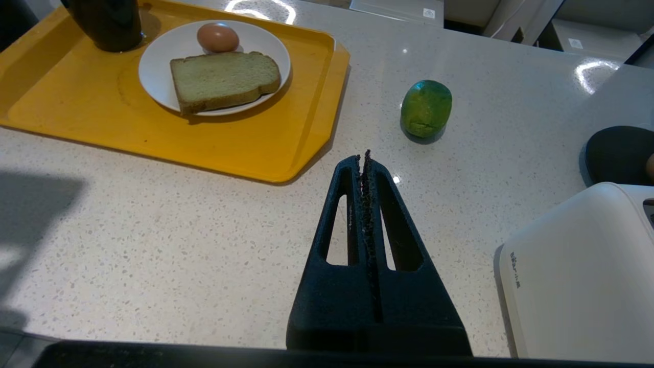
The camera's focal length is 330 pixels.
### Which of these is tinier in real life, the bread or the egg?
the egg

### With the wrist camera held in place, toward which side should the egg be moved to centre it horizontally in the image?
right

